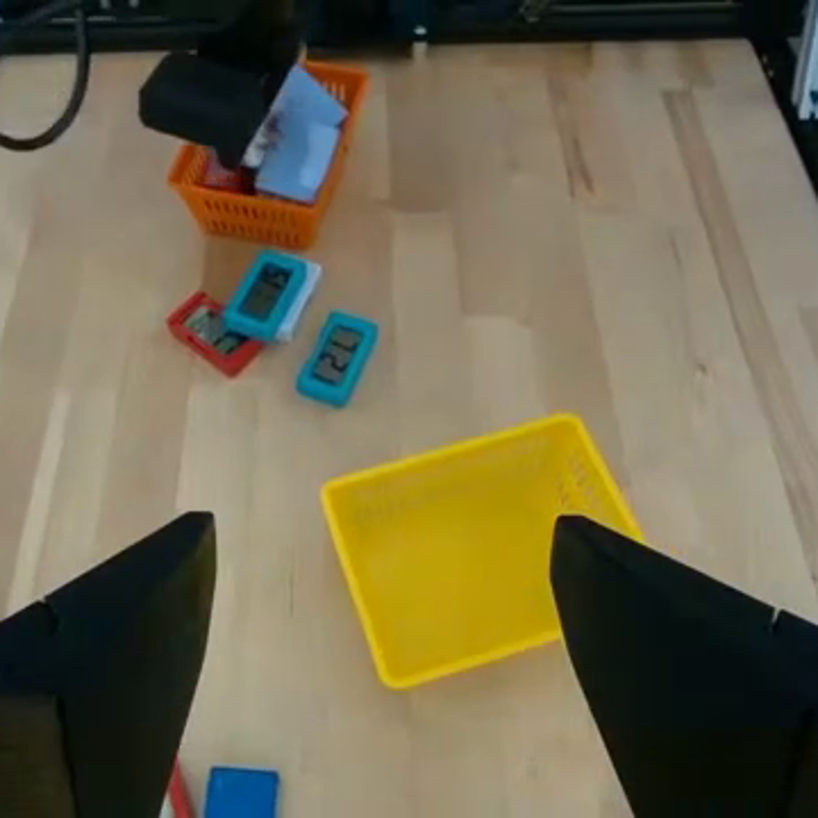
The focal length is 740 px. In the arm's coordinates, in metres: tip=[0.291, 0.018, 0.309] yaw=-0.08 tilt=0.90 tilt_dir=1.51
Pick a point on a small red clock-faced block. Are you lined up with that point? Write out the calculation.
Small red clock-faced block: pixel (198, 326)
Spot straight below the gripper: (353, 773)
Offset right in the picture ≈ -0.101 m
Offset up in the picture ≈ 0.279 m
Picture right, in the arm's axes = (cos(yaw), sin(yaw)) = (cos(-0.08), sin(-0.08)) = (0.997, -0.080)
Picture up, in the arm's axes = (-sin(yaw), cos(yaw)) = (0.080, 0.997)
Move = offset right · picture right + offset up · picture up = -0.101 · (0.997, -0.080) + 0.279 · (0.080, 0.997) = (-0.078, 0.286) m
Goal = tip + move = (0.291, 0.018) + (-0.078, 0.286) = (0.213, 0.304) m
Distance to move = √((-0.078)² + 0.286²) = 0.296 m
Lined up (within 0.02 m)? 0.296 ≥ 0.02, so no
